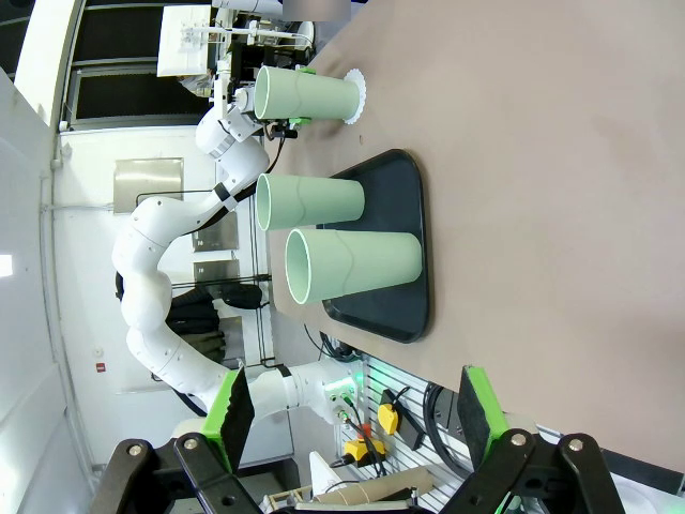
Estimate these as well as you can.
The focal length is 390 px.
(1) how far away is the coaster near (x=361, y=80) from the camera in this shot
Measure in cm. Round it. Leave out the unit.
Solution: 58
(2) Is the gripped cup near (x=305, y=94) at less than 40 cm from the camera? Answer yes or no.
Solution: no
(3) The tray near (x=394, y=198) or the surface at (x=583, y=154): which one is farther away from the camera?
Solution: tray near (x=394, y=198)
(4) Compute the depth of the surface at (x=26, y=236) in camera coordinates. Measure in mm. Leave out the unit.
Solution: 2618
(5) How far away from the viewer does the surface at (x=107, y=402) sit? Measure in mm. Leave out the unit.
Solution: 3627
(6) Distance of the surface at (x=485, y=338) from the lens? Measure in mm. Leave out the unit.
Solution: 398
